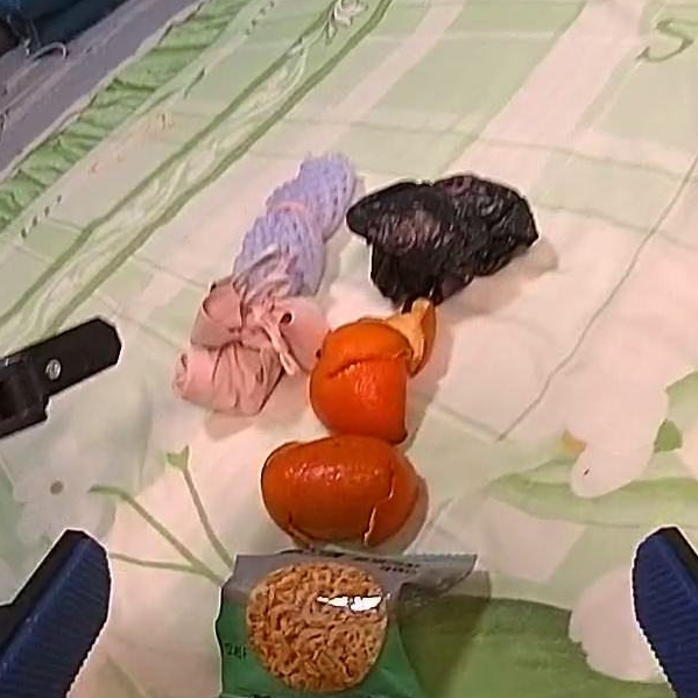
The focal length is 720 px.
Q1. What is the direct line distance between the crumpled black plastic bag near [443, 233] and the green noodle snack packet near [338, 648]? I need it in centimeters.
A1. Straight line: 18.6 centimetres.

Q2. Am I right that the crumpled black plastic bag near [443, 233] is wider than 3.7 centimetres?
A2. yep

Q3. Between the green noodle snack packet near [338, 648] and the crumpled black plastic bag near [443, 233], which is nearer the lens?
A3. The green noodle snack packet is closer to the camera.

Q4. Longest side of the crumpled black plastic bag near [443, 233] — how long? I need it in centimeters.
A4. My estimate is 8.0 centimetres.

